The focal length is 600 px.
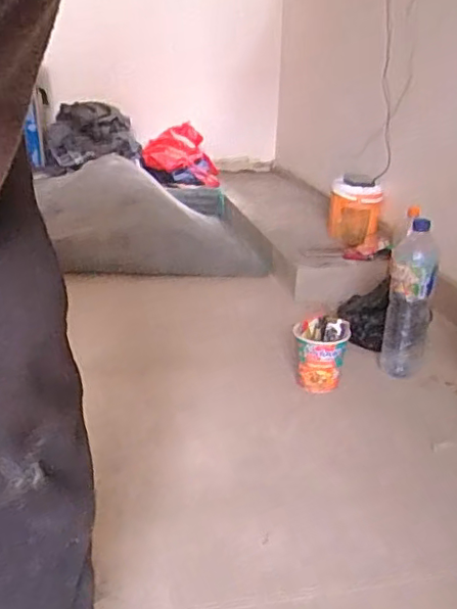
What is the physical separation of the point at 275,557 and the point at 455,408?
48.3cm

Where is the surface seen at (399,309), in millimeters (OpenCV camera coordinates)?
(340, 10, 1183)

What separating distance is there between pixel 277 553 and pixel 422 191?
112.4 centimetres

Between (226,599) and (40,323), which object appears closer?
(40,323)

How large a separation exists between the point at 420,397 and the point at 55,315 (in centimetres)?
95.3

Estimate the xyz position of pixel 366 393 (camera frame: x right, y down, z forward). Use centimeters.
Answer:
(28.2, 18.3, 120.0)

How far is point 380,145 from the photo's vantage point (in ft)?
5.578

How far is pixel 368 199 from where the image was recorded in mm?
1752

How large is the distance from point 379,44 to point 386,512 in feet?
4.077

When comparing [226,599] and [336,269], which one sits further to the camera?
[336,269]

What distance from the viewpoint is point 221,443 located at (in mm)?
986

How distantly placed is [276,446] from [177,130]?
1.889 meters

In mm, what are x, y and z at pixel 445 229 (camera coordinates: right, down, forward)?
(535, -183, 1477)

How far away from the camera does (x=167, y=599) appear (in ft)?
2.188

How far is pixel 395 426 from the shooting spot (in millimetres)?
1073

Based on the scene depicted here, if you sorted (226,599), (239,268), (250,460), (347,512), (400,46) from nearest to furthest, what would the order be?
(226,599) → (347,512) → (250,460) → (400,46) → (239,268)

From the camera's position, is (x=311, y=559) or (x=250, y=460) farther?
(x=250, y=460)

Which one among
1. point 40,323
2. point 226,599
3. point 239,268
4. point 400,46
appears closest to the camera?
point 40,323

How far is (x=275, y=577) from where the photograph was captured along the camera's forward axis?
694 mm

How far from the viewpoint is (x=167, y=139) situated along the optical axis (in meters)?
2.520

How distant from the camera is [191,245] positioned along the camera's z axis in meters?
1.993

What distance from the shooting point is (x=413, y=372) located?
119.1cm

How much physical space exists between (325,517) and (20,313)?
2.052 ft
